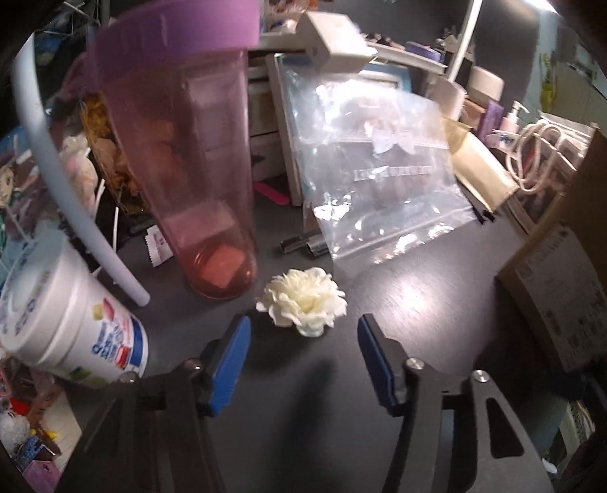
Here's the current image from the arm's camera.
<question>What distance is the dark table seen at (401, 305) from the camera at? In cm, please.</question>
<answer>15.9 cm from the camera.</answer>
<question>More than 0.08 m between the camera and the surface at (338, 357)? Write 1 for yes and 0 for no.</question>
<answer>1</answer>
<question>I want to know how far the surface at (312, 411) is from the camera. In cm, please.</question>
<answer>Its depth is about 11.1 cm.</answer>
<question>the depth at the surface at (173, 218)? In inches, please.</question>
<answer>Looks like 3.9 in.</answer>
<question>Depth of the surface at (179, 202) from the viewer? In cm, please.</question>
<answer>9.4 cm or so.</answer>
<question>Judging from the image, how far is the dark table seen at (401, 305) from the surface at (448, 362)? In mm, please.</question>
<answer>Roughly 58 mm.</answer>
